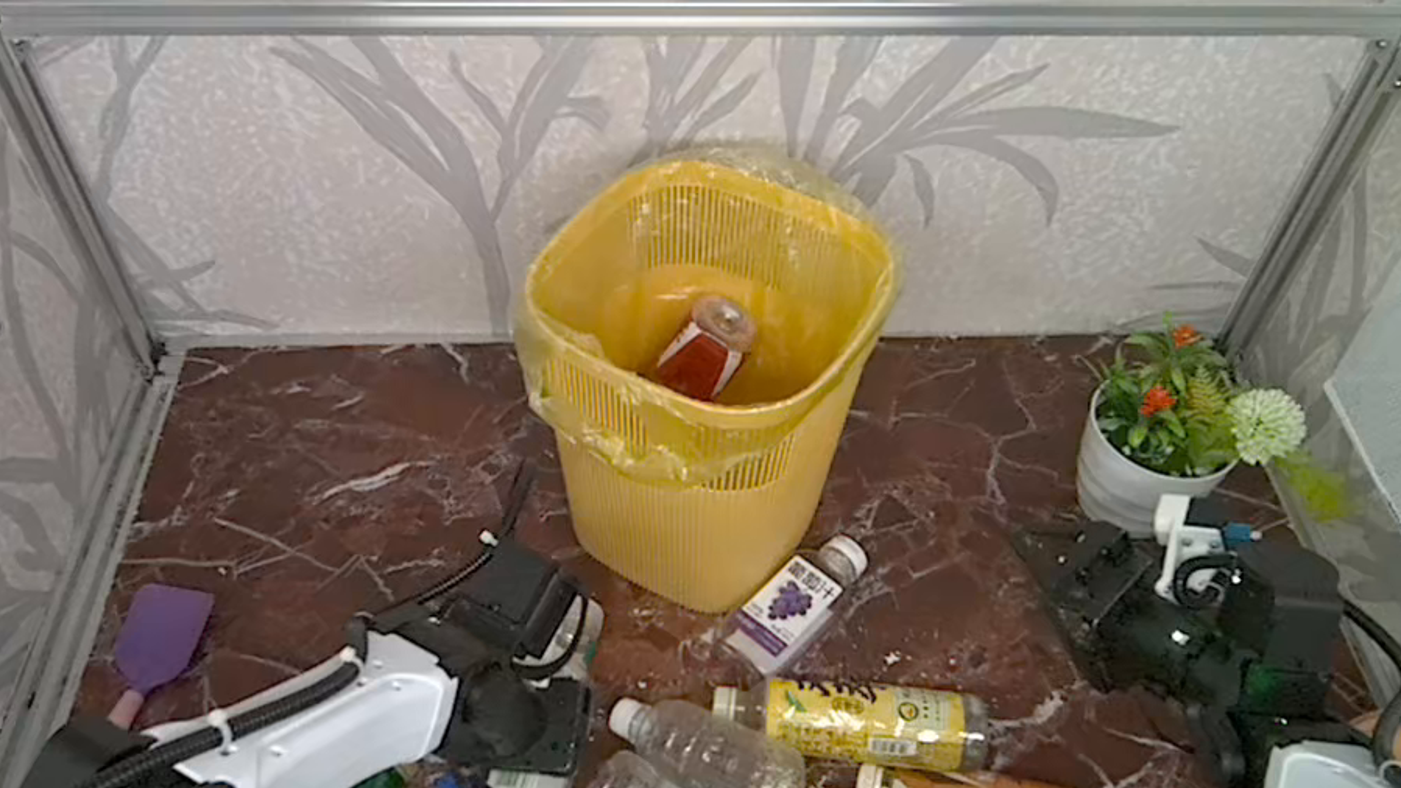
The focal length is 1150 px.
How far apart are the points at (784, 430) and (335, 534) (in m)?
0.482
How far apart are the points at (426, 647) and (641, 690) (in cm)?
36.0
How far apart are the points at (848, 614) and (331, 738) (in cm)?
57.7
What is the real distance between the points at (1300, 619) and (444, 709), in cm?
50.0
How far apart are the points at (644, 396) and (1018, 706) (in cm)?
44.2
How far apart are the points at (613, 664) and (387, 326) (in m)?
0.490
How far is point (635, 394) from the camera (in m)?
0.790
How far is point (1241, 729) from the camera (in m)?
0.676
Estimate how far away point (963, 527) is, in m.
1.083
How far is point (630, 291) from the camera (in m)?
1.017
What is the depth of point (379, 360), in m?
1.222
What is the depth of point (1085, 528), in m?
0.802
